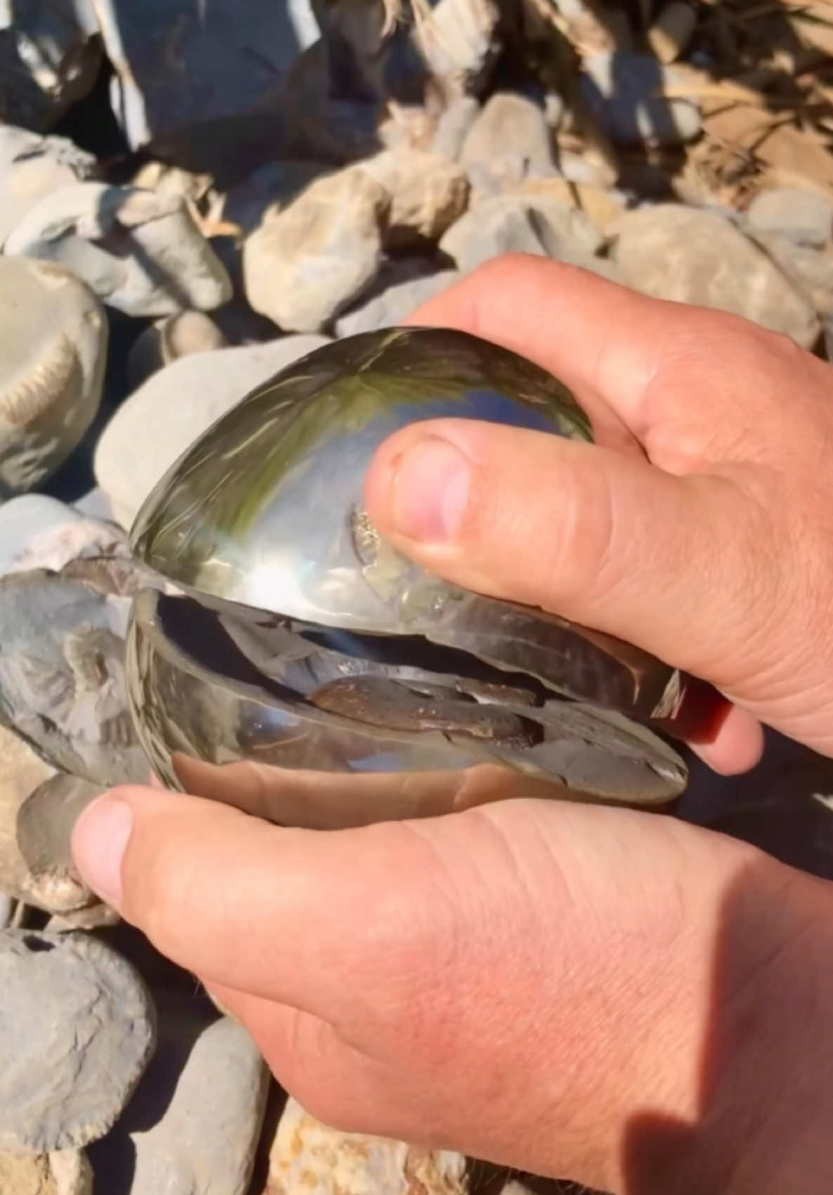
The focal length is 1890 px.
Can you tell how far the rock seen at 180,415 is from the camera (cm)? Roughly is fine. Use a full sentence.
Relative to the camera, the rock seen at 180,415 sits at a depth of 35 cm.
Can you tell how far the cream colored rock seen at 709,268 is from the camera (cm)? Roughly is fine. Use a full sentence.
Relative to the camera, the cream colored rock seen at 709,268 sits at a depth of 38 cm.
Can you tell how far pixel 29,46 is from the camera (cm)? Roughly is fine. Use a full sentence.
Relative to the camera, pixel 29,46 sits at a depth of 37 cm.
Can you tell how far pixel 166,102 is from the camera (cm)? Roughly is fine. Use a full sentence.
Relative to the camera, pixel 166,102 sits at a depth of 39 cm.
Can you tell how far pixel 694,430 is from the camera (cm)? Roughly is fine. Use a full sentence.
Relative to the camera, pixel 694,430 sits at a depth of 26 cm.
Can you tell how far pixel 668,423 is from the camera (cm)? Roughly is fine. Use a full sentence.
Relative to the camera, pixel 668,423 sits at a depth of 26 cm.
